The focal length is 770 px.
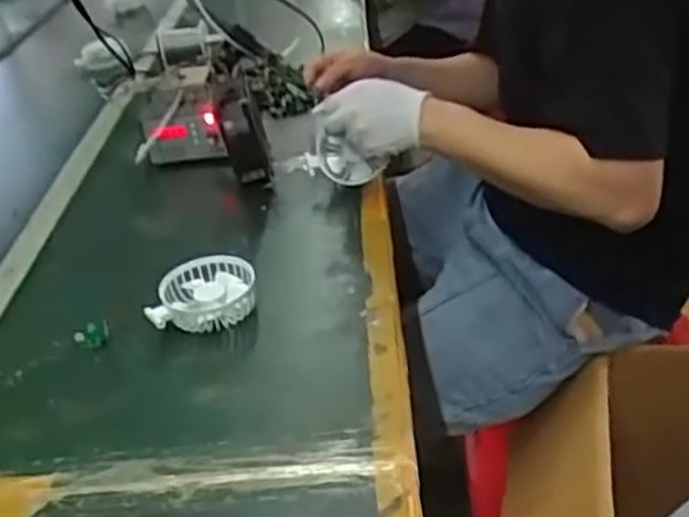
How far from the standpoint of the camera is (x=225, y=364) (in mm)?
678

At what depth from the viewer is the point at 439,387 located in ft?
3.000

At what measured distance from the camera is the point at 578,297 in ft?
2.992

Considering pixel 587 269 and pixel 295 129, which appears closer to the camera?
pixel 587 269

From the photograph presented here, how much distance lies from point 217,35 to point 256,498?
666 mm

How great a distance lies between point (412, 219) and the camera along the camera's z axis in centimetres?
112.4

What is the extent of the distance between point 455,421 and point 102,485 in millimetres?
484

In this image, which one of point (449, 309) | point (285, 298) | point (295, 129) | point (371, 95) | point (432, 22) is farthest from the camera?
point (432, 22)

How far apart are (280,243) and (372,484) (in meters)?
0.331

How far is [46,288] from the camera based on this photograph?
81.7 centimetres

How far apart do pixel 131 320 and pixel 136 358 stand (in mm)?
37

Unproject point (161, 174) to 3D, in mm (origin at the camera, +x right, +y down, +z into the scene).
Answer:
(-228, -104, 964)

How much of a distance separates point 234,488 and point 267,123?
609 mm

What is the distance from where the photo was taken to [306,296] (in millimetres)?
742

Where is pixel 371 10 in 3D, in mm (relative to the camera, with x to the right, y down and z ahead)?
(66, -606, 1899)

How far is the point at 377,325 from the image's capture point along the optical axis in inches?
27.03

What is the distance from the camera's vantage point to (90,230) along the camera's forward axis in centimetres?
89.8

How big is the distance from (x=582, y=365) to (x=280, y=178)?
42.6cm

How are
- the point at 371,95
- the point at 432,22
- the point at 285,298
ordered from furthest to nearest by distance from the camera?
the point at 432,22 > the point at 371,95 > the point at 285,298

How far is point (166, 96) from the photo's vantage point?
0.978m

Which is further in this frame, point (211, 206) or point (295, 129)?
point (295, 129)

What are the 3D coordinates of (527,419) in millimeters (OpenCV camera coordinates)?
(230, 202, 971)
